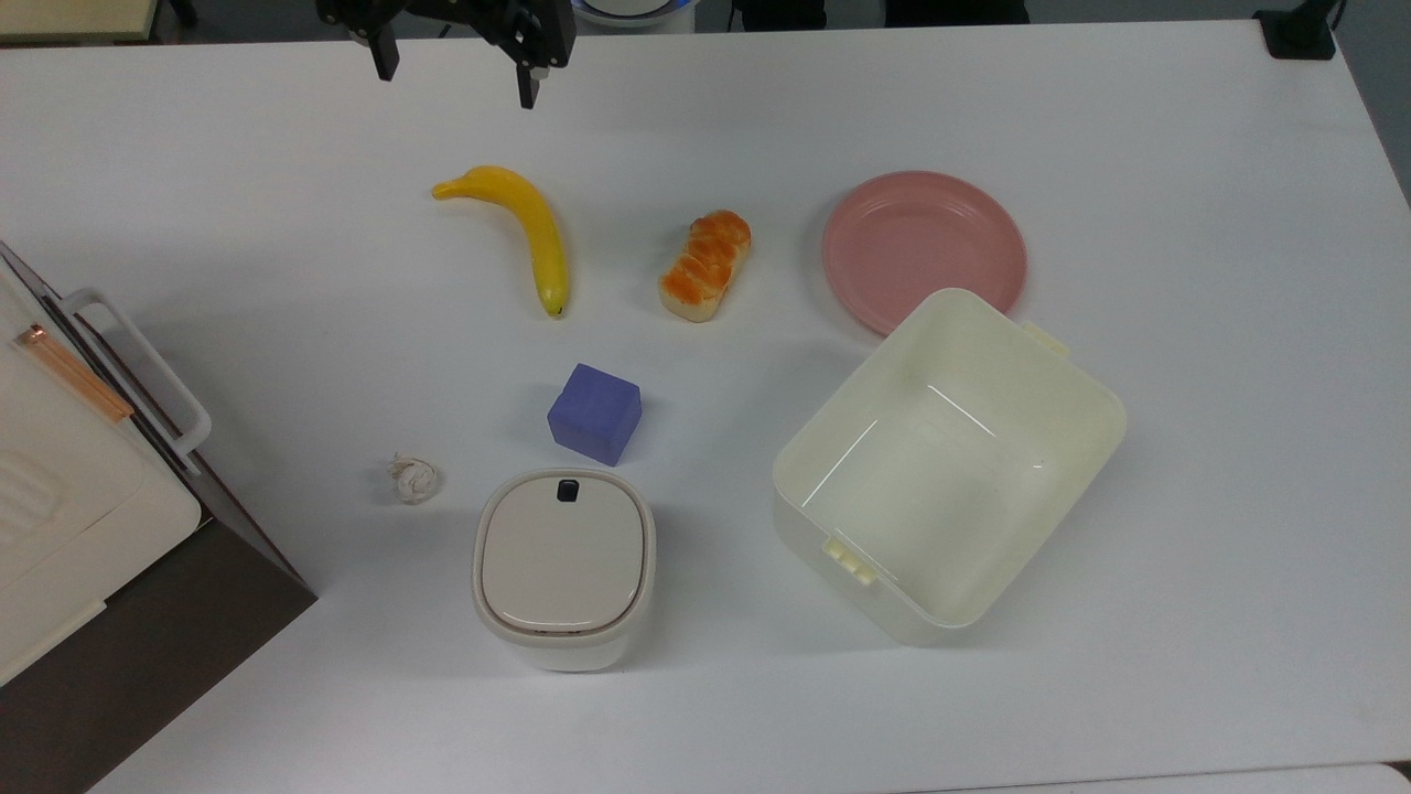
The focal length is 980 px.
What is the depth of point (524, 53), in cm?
58.9
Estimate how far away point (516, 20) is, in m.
0.585
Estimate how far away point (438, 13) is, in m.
0.574
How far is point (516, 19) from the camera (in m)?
0.585
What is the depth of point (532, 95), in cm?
62.8
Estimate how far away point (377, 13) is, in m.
0.574
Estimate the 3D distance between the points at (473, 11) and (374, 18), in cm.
7.0
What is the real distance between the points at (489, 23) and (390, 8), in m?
0.059
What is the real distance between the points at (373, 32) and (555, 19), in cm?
11.9
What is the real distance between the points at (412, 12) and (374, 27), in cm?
3.1
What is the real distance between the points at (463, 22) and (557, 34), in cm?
5.7
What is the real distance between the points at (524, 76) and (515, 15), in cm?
3.7
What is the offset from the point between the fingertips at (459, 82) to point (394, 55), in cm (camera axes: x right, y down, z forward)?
-4.0, -1.5, -0.7
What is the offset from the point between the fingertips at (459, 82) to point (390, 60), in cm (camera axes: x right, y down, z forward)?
-4.1, -1.1, -1.1
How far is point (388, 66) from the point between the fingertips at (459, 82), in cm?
4.4
